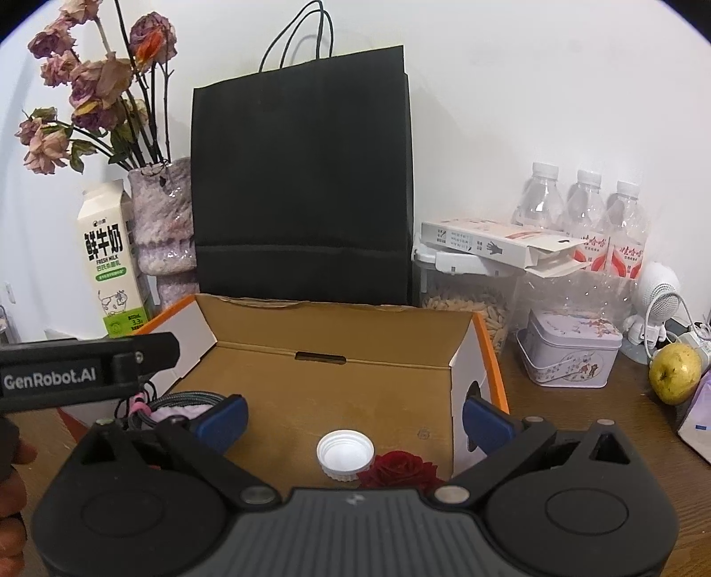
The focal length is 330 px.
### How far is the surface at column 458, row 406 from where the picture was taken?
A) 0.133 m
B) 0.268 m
B

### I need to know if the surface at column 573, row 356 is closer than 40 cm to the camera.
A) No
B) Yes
B

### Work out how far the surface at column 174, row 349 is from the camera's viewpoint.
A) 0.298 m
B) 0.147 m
B

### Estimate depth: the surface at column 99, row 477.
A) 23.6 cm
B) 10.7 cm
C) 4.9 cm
C

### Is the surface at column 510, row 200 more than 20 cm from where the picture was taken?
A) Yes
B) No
A

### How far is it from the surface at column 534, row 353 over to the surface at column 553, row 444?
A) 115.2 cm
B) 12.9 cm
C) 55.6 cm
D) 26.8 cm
D

